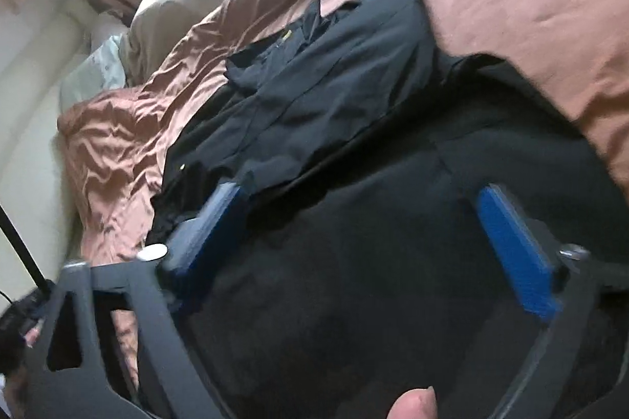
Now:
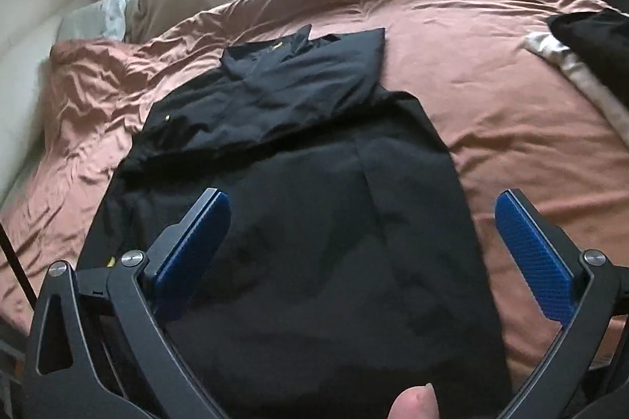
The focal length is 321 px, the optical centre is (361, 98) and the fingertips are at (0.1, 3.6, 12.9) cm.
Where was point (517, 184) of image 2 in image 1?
out of view
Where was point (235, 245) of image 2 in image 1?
[308, 347]
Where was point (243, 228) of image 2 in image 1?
[310, 322]
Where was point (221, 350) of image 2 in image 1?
out of view
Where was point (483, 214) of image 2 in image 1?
out of view
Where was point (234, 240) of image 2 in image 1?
[304, 339]
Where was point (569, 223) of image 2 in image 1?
out of view
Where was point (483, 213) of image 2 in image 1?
out of view
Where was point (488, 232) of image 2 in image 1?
out of view
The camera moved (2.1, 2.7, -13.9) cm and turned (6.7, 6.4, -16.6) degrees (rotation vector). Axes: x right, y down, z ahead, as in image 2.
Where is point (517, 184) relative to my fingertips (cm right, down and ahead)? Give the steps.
Same point in image 1: out of view, so can't triangulate
Depth ≈ 27.4 cm
Right of the camera ≈ 15.0 cm
Down from the camera ≈ 8.3 cm
From the fingertips = (right, down, depth) - fingertips = (15.0, 8.3, 27.4) - (0.1, 3.6, 12.9) = (14.9, 4.7, 14.5) cm
If I closed now, would that point be between the fingertips? no
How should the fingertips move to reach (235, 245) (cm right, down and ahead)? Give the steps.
Same point in image 1: (308, 347)
Lens distortion: too large to triangulate
Depth ≈ 27.6 cm
Right of the camera ≈ -12.6 cm
Down from the camera ≈ 14.6 cm
From the fingertips = (right, down, depth) - fingertips = (-12.6, 14.6, 27.6) - (0.1, 3.6, 12.9) = (-12.7, 11.0, 14.7) cm
If I closed now, would that point be between the fingertips? no
